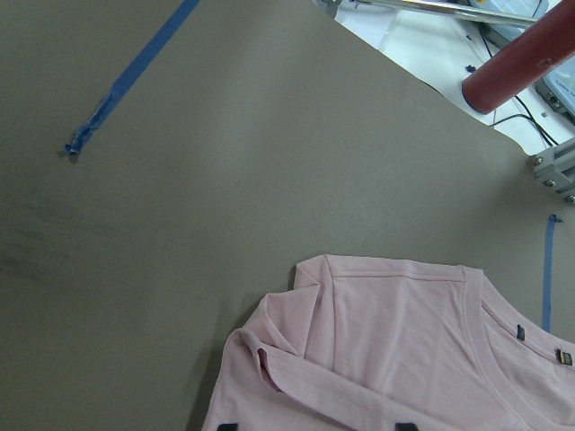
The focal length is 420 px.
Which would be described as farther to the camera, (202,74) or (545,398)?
(545,398)

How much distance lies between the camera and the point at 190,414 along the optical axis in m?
0.226

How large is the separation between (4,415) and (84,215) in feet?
0.346

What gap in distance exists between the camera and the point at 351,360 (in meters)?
0.277

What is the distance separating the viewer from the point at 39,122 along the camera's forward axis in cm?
24.7

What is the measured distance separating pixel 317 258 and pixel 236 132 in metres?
0.108

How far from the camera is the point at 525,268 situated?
1.262 ft

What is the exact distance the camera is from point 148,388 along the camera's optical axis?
222 millimetres

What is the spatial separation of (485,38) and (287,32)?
0.496m

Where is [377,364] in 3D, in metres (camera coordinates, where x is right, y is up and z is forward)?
(0.061, -0.100, 0.285)

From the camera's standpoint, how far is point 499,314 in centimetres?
34.9

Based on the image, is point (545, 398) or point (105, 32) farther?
point (545, 398)

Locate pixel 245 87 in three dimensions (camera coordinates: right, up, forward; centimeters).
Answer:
(-3.3, 10.1, 32.3)

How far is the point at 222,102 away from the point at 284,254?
12.1 centimetres

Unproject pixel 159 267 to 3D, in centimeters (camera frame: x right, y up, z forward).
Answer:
(-7.6, -2.9, 24.7)

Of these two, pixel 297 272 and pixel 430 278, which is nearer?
pixel 297 272

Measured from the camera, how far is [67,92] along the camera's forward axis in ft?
0.857

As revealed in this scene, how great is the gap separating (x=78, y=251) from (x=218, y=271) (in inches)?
3.15

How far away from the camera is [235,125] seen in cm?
30.6

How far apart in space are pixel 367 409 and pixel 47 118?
0.269 meters

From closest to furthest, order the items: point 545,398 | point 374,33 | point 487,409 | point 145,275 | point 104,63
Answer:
point 145,275, point 104,63, point 487,409, point 545,398, point 374,33

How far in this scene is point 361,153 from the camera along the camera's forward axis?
0.350 metres

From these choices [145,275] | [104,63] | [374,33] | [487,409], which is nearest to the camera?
[145,275]
